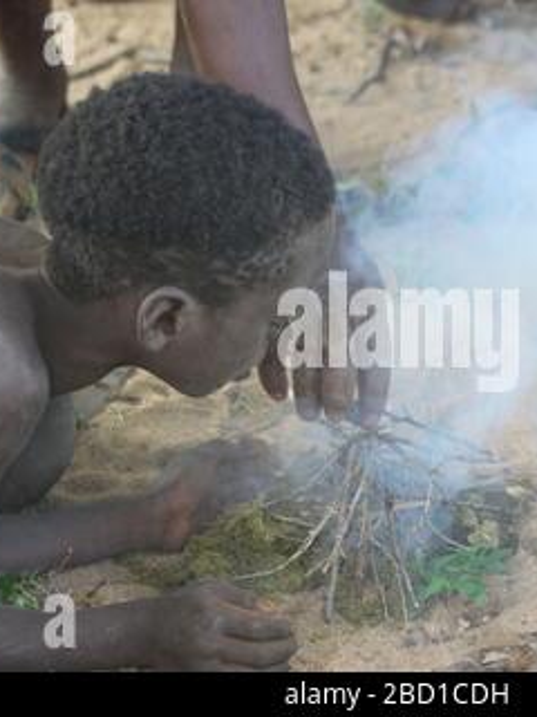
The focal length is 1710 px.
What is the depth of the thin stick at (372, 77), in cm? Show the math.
Opposite edges: (394, 33), (350, 102)
Real size ≈ 21.2 cm
Size in pixels = √((394 - 350)² + (102 - 33)²) = 82 px
Distance from the camera = focal length · real size / size in pixels = 1710 · 21.2 / 82 = 442.1 cm
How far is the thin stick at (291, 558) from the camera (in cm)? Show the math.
Opposite edges: (239, 581), (335, 508)
Real size ≈ 19.7 cm
Size in pixels = √((335 - 239)² + (581 - 508)²) = 121 px
Distance from the camera = focal length · real size / size in pixels = 1710 · 19.7 / 121 = 278.4 cm
